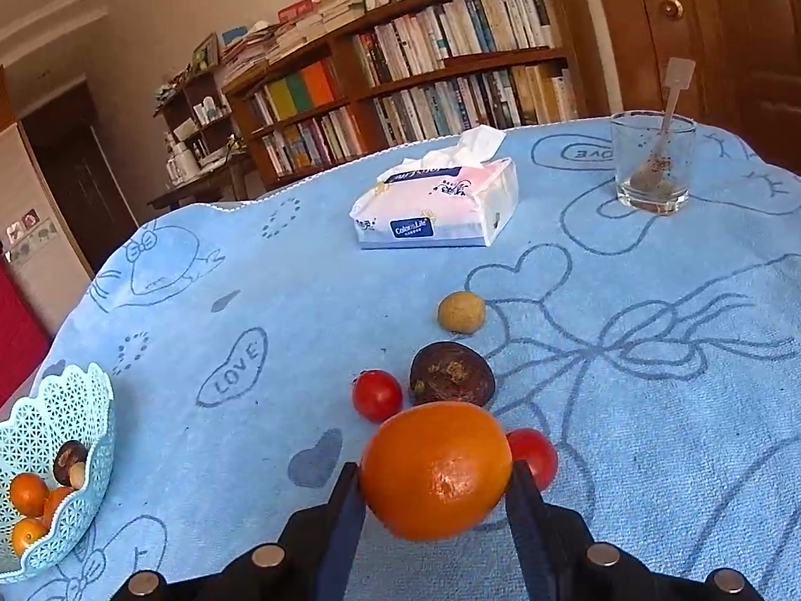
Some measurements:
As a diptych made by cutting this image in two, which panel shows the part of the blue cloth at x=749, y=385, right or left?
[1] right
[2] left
1
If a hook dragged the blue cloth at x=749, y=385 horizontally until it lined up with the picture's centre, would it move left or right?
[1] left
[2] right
1
